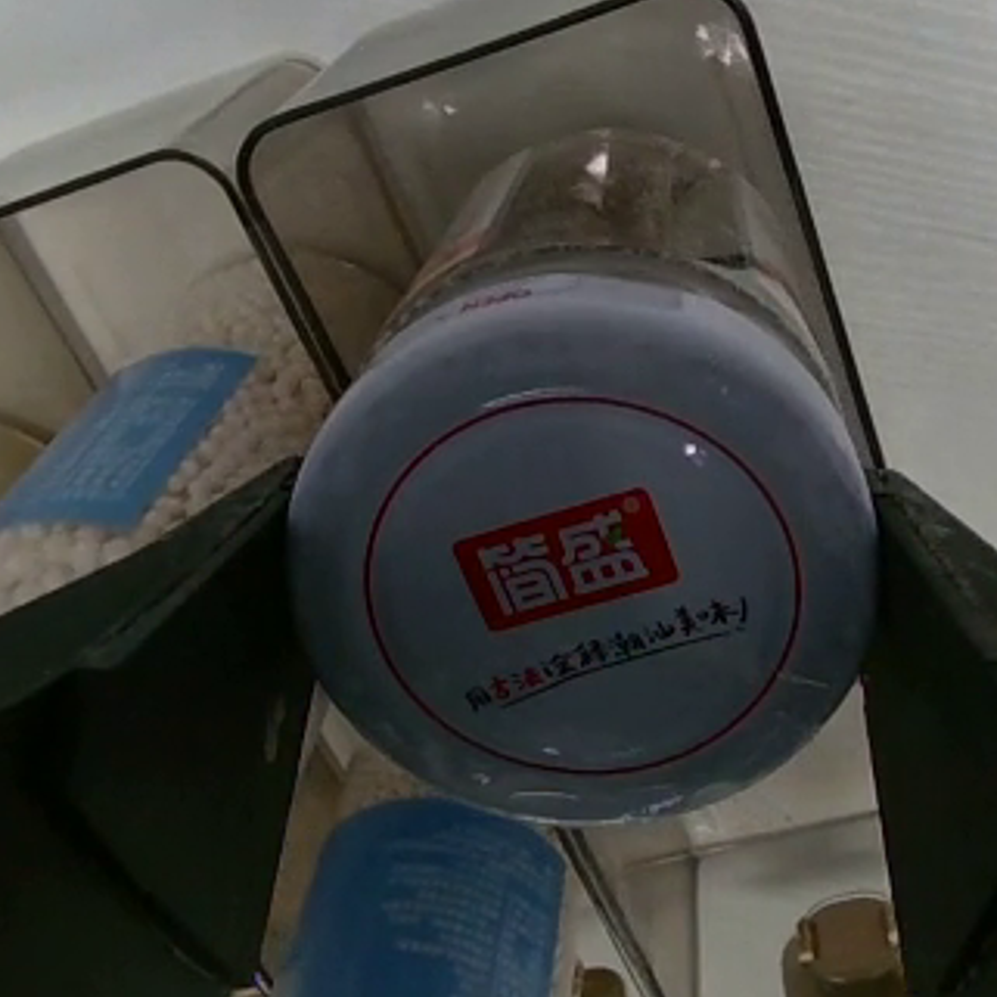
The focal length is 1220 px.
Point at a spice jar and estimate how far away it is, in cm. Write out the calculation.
Pixel: (585, 545)
Edge pixels: (295, 592), (830, 401)
Apparent size = sqrt((830 - 295)**2 + (592 - 401)**2) = 568 px
Actual size ~ 5.8 cm
Distance = focal length * actual size / apparent size = 1220 * 5.8 / 568 = 12.5 cm
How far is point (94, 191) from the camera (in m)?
0.244
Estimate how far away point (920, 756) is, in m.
0.109
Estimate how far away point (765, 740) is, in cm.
12.9
